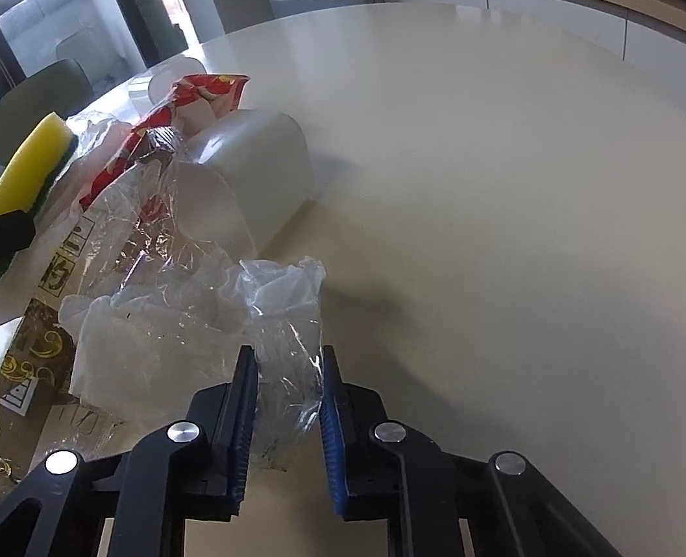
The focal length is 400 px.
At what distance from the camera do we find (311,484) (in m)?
0.130

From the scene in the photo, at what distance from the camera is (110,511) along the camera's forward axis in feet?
0.196

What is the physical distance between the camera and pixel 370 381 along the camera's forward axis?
0.152 m

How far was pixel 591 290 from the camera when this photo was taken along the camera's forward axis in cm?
16.3

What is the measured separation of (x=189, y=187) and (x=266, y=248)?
0.060 meters

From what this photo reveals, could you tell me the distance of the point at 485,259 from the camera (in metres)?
0.185

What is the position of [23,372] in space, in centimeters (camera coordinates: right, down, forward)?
(-12.7, 4.0, 12.1)

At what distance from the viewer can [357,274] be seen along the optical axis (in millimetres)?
191

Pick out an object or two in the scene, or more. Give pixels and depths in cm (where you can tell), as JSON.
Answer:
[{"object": "crumpled clear plastic wrapper", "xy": [216, 317]}, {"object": "round white table", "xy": [514, 240], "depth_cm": 19.0}, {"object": "white container", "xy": [248, 174], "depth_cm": 17.5}]

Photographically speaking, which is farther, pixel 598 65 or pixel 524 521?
pixel 598 65

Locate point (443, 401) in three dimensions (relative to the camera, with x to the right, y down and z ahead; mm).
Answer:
(39, 46, 143)

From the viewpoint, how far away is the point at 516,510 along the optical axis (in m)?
0.059

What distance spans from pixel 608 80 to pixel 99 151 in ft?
1.429

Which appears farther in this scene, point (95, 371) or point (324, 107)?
point (324, 107)

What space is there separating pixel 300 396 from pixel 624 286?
16.0 centimetres

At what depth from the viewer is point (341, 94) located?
335 millimetres

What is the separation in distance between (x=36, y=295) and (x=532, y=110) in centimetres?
34.2

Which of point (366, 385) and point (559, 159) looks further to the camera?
point (559, 159)
